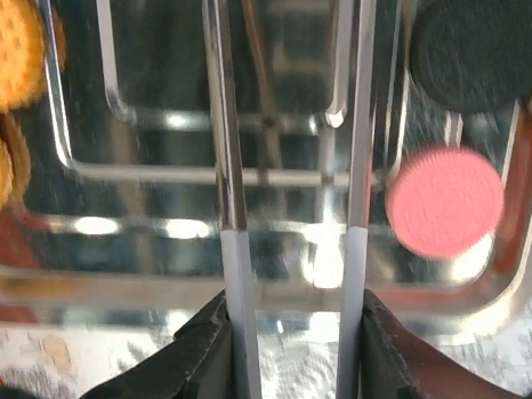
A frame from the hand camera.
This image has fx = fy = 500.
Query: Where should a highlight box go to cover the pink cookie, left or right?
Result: right
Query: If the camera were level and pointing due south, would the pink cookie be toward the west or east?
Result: west
